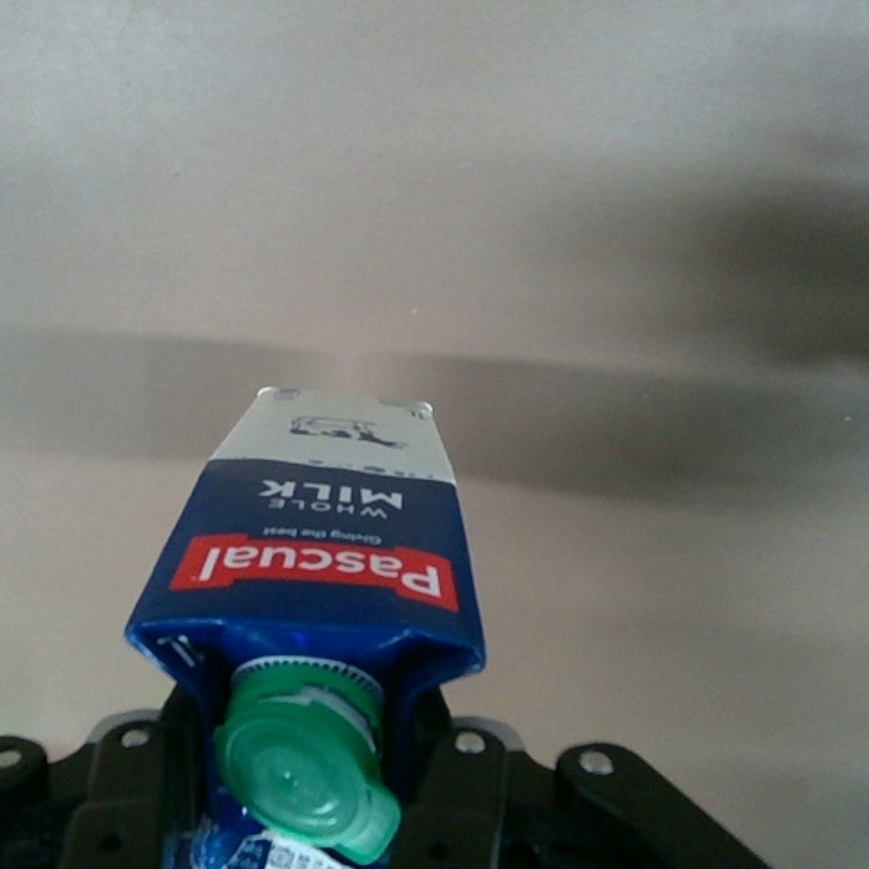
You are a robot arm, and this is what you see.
Can you estimate how wide the green cap actually is? A rough figure will do. Answer in a sentence.
Edge to edge, the green cap spans 0.03 meters.

